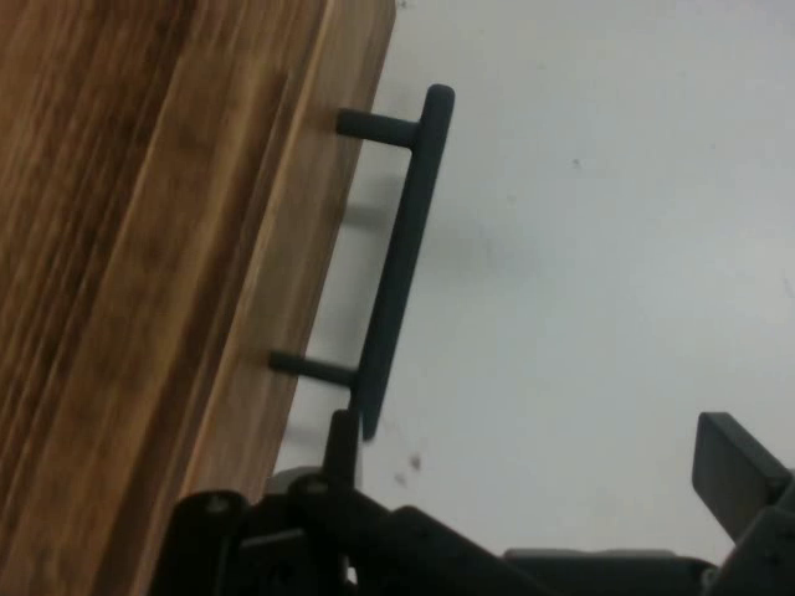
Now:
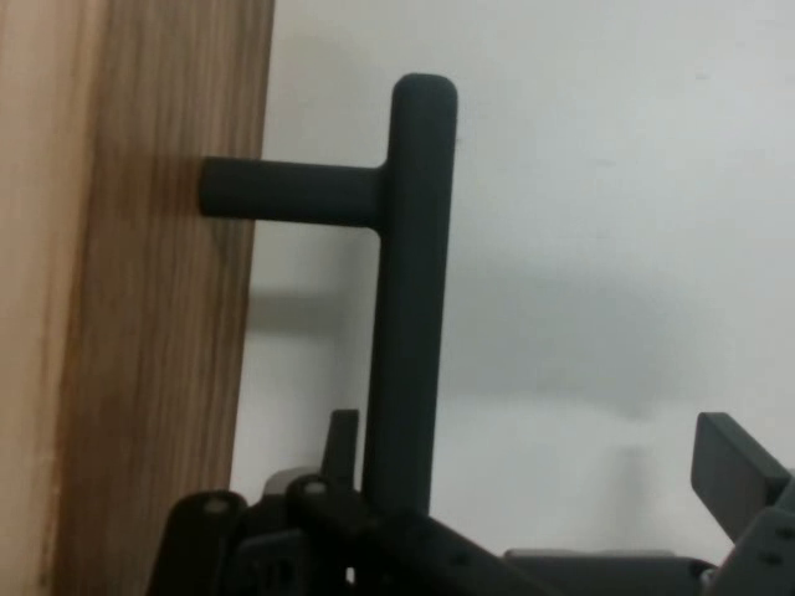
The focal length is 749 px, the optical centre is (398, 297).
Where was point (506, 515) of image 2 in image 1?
[596, 356]
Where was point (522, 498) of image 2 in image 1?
[606, 348]
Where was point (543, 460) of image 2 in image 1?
[621, 329]
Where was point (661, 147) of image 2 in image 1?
[707, 171]
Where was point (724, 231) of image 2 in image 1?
[739, 220]
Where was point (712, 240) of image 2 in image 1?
[731, 224]
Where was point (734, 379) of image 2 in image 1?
[737, 299]
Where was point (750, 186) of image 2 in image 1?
[756, 198]
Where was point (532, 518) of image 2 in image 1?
[611, 360]
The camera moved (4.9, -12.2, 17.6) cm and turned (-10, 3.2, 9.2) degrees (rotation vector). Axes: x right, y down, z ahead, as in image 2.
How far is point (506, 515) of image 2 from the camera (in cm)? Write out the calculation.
Same point in image 1: (596, 356)
Lens distortion: small
With the camera's turn undone = (596, 356) rotated by (10, -3.2, -9.2) degrees = (549, 197)
Shift in y = 197 - 515 = -318 px
Pixels from centre = 197 - 297 = -100 px
Depth = (focal length · move down - pixels from centre · move ahead) / shift = (749 · (-12.2) - (-100) · 17.6) / (-318) = (-9137.8 - (-1760)) / (-318) = -7377.8 / (-318) = 23.2 cm
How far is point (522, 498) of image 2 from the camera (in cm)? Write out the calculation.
Same point in image 1: (606, 348)
Lens distortion: small
With the camera's turn undone = (606, 348) rotated by (10, -3.2, -9.2) degrees = (558, 187)
Shift in y = 187 - 498 = -311 px
Pixels from centre = 187 - 297 = -110 px
Depth = (focal length · move down - pixels from centre · move ahead) / shift = (749 · (-12.2) - (-110) · 17.6) / (-311) = (-9137.8 - (-1936)) / (-311) = -7201.8 / (-311) = 23.2 cm
